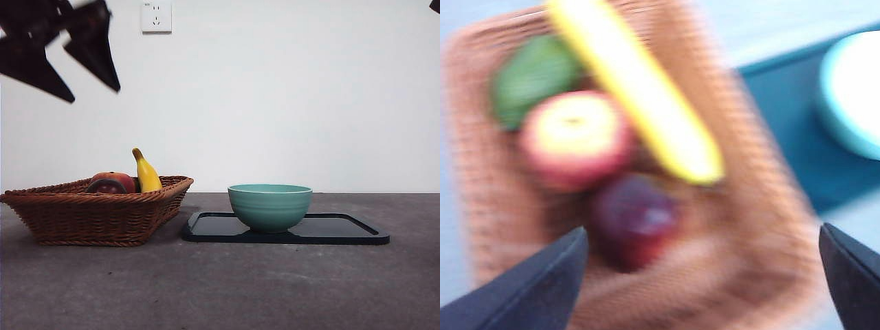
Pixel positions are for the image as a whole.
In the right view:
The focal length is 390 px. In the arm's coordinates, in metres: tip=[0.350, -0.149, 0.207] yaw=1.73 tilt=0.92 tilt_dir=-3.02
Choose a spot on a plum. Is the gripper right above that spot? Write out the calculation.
Plum: pixel (633, 218)
Where the gripper would land: (697, 316)
Error right in the image ≈ -0.040 m
Error up in the image ≈ 0.047 m
Image right, in the arm's axes = (cos(yaw), sin(yaw)) = (cos(1.73), sin(1.73)) = (-0.159, 0.987)
Image up, in the arm's axes = (-sin(yaw), cos(yaw)) = (-0.987, -0.159)
Move = error right × image right + error up × image up = -0.040 × (-0.159, 0.987) + 0.047 × (-0.987, -0.159) = (-0.040, -0.047) m
New position = tip + move = (0.350, -0.149) + (-0.040, -0.047) = (0.310, -0.196) m
Length of the move = √((-0.040)² + (-0.047)²) = 0.062 m
Lined up (within 0.02 m)? 0.062 ≥ 0.02, so no
